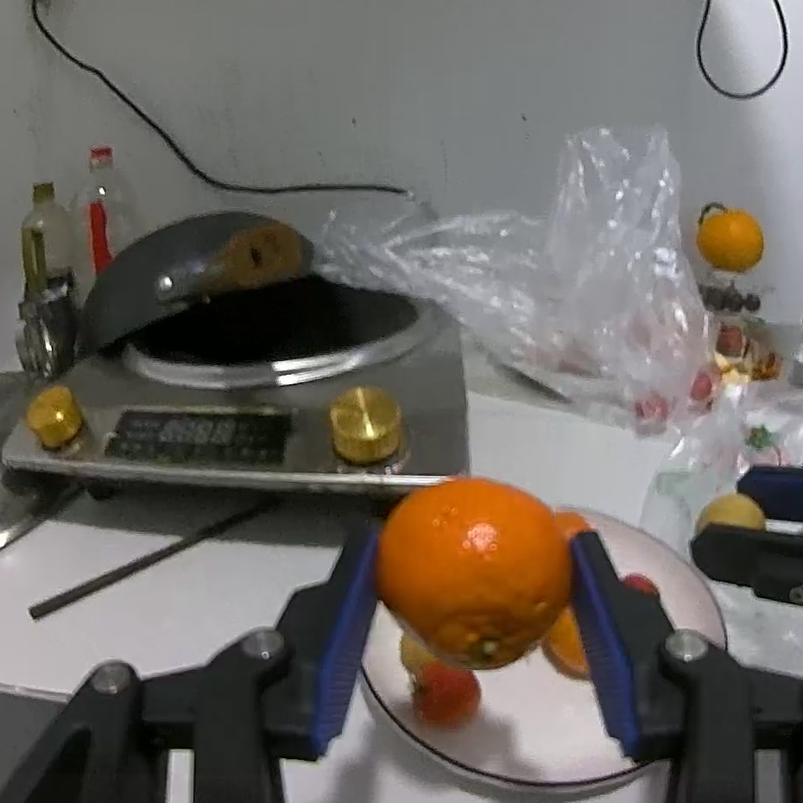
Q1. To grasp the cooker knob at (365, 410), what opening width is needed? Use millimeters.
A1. 38 millimeters

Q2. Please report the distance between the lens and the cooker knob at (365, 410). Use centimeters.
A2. 27.6 centimeters

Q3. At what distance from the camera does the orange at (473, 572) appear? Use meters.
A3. 0.098 meters

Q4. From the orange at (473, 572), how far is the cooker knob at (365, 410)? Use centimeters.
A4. 18.9 centimeters

